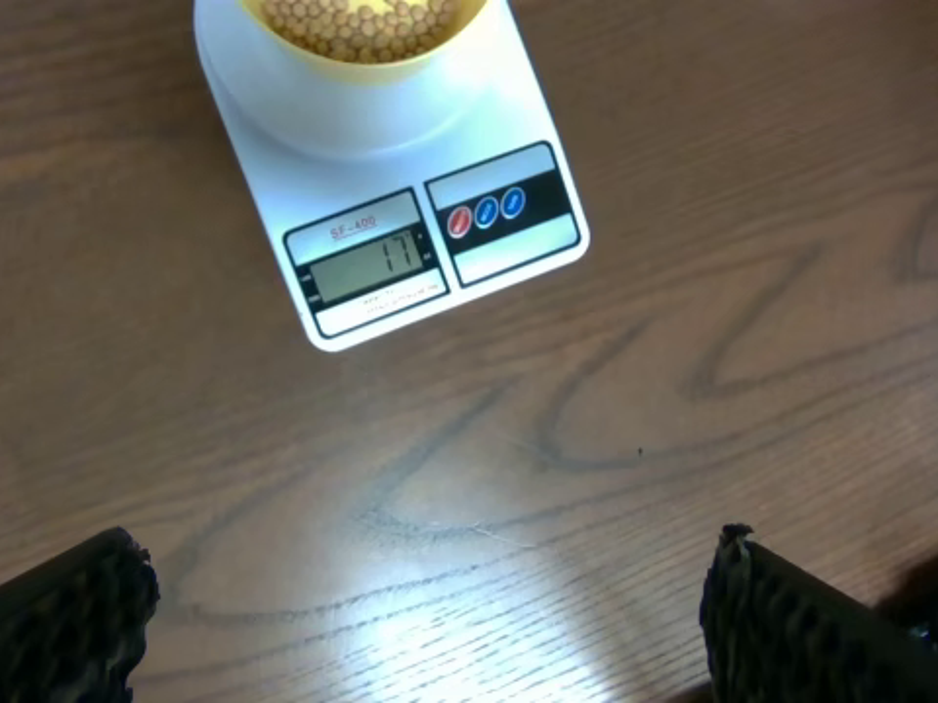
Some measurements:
Q1. In this picture, the scale at column 405, row 166 is left of the gripper or right?
A1. left

Q2. Up or down in my own frame, to aim at the scale at column 405, row 166?
A2. up

Q3. The gripper needs to line up with the display at column 380, row 260; what side-to-side move does that take, in millimeters?
A3. left by 26 mm

